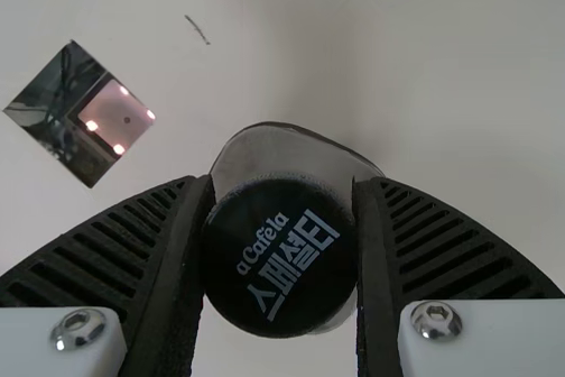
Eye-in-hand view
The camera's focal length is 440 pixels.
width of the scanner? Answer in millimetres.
70

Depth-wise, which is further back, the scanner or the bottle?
scanner

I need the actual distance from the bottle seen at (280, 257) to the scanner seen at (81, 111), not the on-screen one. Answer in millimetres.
218

